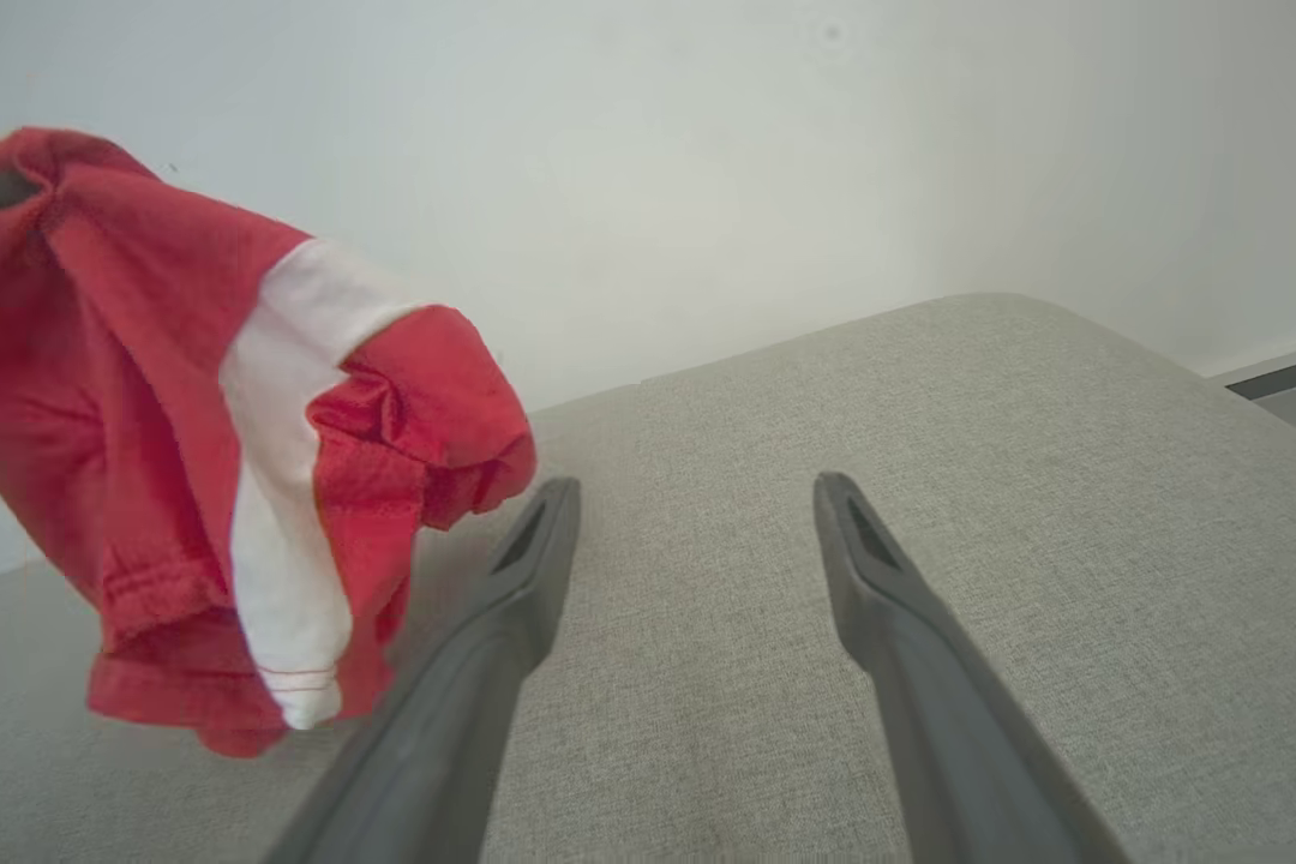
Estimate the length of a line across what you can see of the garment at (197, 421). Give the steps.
True span ≈ 14.3 cm
Edge pixels: (102, 625), (290, 226)
Span in pixels = sqrt((290 - 102)^2 + (625 - 226)^2) = 441 px
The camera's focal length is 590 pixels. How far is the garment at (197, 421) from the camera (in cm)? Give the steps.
Distance = focal length * true span / span in pixels = 590 * 14.3 / 441 = 19.1 cm
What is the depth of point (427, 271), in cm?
54.5
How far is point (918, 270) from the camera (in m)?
0.607
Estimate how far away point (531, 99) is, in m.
0.486
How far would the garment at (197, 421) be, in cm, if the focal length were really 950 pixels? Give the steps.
Distance = focal length * true span / span in pixels = 950 * 14.3 / 441 = 30.8 cm
